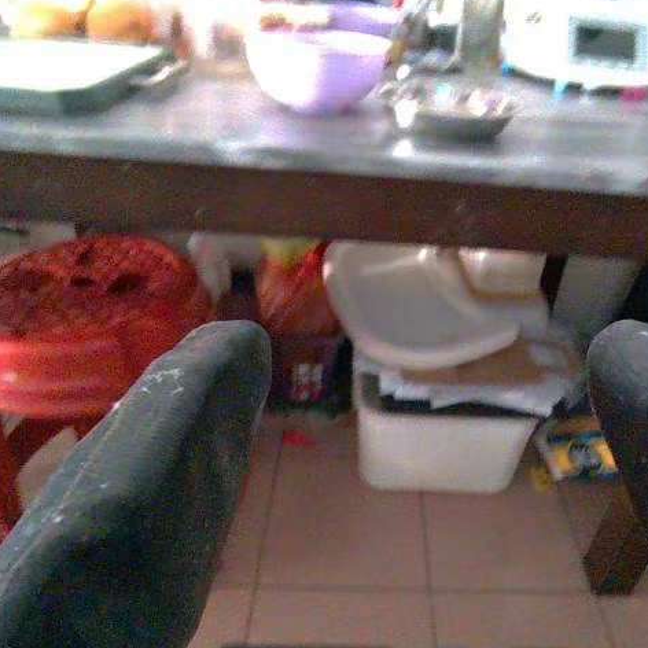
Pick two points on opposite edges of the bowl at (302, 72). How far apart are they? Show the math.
Physical span ≈ 11.8 cm
Endpoints: (253, 72), (382, 72)
Apparent span = 382 − 253 = 129 px
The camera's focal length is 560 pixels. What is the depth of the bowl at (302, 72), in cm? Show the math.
Distance from the camera = focal length × physical span / apparent span = 560 × 11.8 / 129 = 51.2 cm
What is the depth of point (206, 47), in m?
0.64
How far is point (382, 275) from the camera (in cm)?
108.0
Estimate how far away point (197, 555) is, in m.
0.07
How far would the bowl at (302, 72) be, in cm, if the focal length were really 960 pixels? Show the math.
Distance from the camera = focal length × physical span / apparent span = 960 × 11.8 / 129 = 87.8 cm
